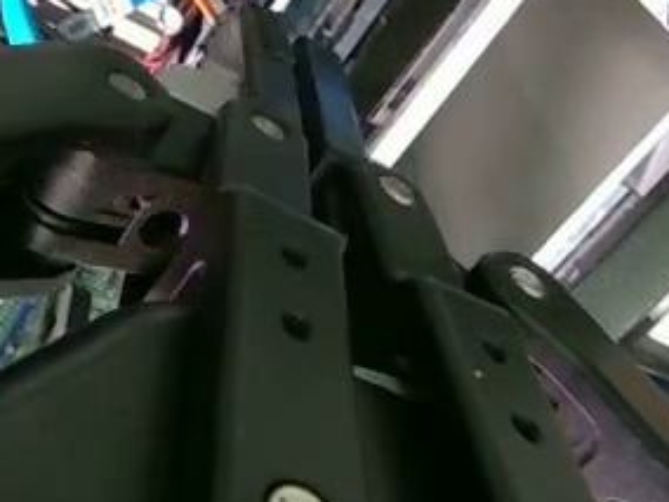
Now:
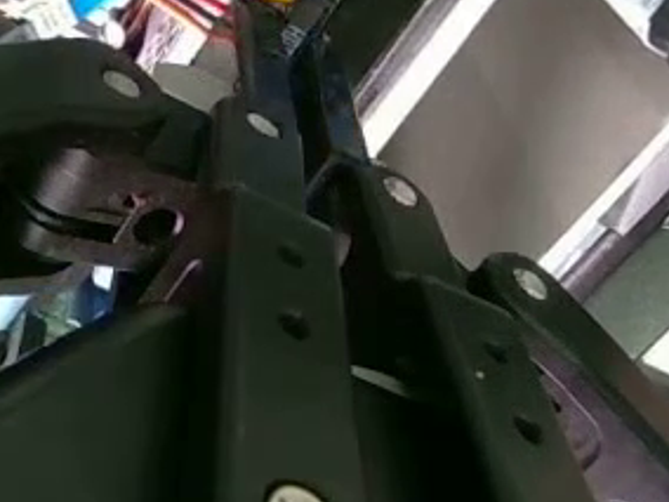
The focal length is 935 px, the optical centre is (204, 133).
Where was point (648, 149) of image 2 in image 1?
[666, 119]
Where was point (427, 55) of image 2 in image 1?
[471, 35]
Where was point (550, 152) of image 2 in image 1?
[572, 128]
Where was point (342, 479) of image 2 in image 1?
on the gripper
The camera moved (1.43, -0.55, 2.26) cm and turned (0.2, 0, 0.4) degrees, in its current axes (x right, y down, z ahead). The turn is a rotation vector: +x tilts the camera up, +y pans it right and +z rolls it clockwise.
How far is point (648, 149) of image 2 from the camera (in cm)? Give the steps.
Match in image 1: (666, 119)
Lens distortion: small
Without the rotation = (666, 119) rotated by (-0.2, 0, -0.4) degrees = (666, 119)
Parallax in y = 119 - 149 = -30 px
Pixels from centre = 119 - 133 = -14 px
Depth = (focal length * move down - pixels from centre * move ahead) / parallax = (935 * (-0.55) - (-14) * 2.26) / (-30) = (-514.25 - (-31.64)) / (-30) = -482.61 / (-30) = 16.1 cm
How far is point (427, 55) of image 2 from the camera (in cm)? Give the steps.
Match in image 1: (471, 35)
Lens distortion: small
Without the rotation = (471, 35) rotated by (-0.2, 0, -0.4) degrees = (470, 36)
Parallax in x = 470 - 427 = 43 px
Pixels from centre = 470 - 204 = 266 px
Depth = (focal length * move right - pixels from centre * move ahead) / parallax = (935 * 1.43 - 266 * 2.26) / 43 = (1337.05 - 601.16) / 43 = 735.89 / 43 = 17.1 cm
